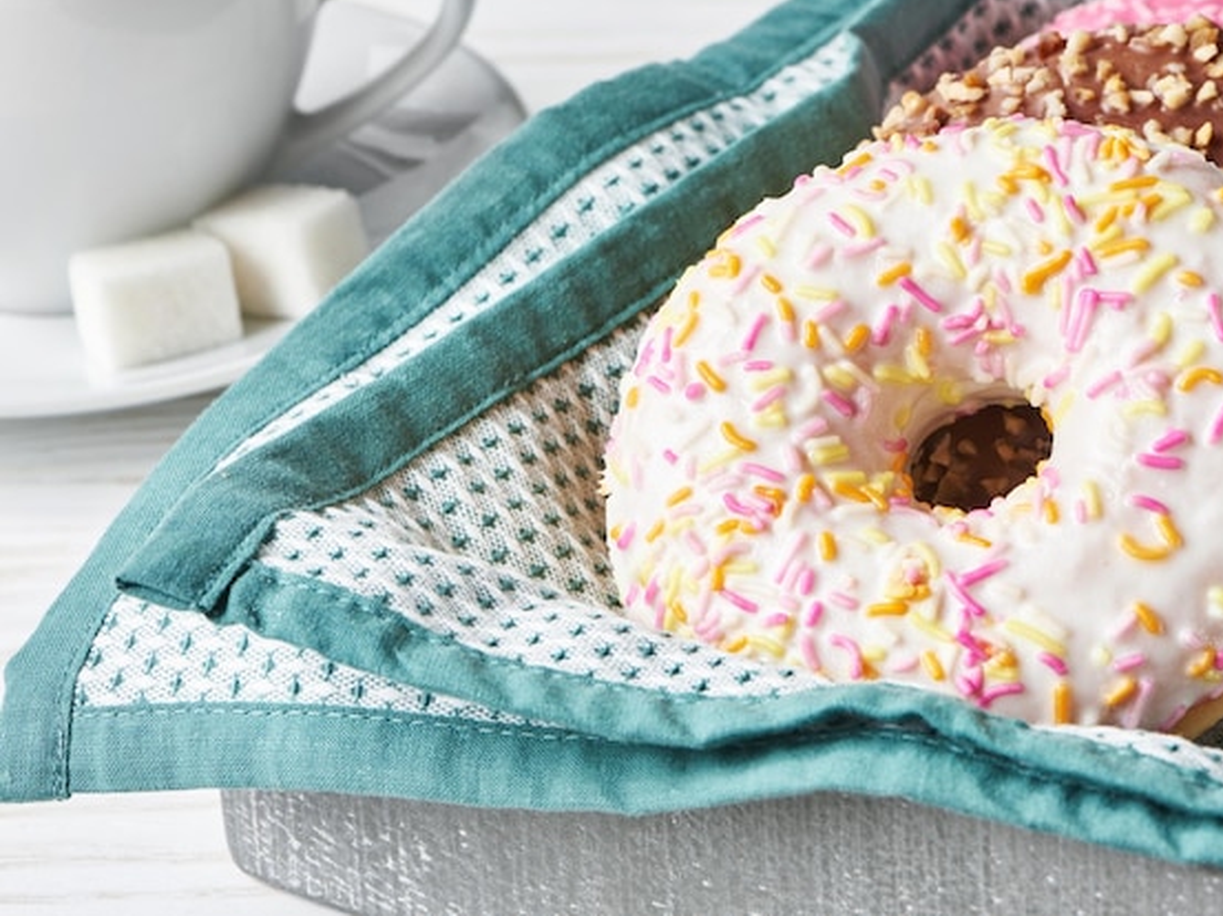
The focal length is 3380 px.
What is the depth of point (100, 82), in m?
0.509
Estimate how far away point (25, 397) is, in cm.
50.0
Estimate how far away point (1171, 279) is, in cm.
39.7
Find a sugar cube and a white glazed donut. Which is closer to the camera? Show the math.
Sugar cube: pixel (288, 244), depth ≈ 52.5 cm
White glazed donut: pixel (971, 326), depth ≈ 40.8 cm
Compare the depths: 40.8 < 52.5
Closer to the camera: white glazed donut
